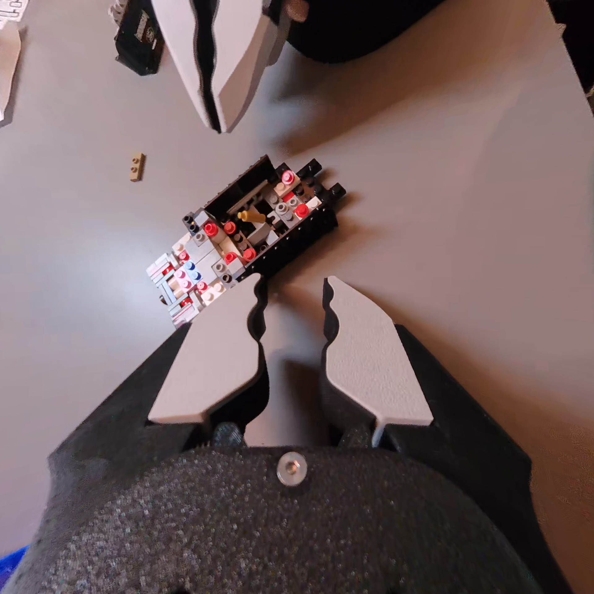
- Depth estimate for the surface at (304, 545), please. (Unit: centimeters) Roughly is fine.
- It's roughly 4 cm from the lens.
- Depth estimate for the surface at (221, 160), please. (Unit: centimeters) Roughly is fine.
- It's roughly 19 cm from the lens.
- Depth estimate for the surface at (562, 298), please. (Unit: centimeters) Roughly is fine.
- It's roughly 12 cm from the lens.
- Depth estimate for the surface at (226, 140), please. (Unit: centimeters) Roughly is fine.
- It's roughly 19 cm from the lens.
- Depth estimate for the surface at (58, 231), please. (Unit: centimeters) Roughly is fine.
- It's roughly 21 cm from the lens.
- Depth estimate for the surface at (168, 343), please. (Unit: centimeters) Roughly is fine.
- It's roughly 8 cm from the lens.
